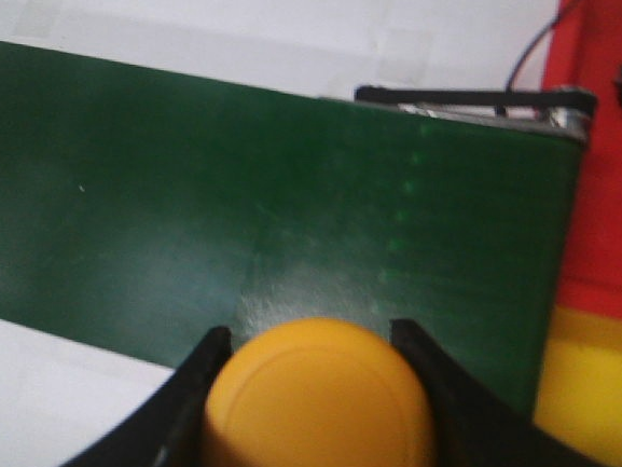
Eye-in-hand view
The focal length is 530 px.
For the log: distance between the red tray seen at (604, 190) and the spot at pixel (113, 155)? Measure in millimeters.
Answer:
265 mm
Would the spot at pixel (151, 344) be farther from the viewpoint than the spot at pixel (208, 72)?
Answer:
no
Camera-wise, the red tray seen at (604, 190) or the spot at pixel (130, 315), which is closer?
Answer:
the spot at pixel (130, 315)
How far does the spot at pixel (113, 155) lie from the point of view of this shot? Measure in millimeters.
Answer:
271 mm
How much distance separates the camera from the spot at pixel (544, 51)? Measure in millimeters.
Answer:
325 mm
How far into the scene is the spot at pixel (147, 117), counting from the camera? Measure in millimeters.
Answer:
274 mm
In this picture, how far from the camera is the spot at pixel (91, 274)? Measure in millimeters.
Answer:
254 mm
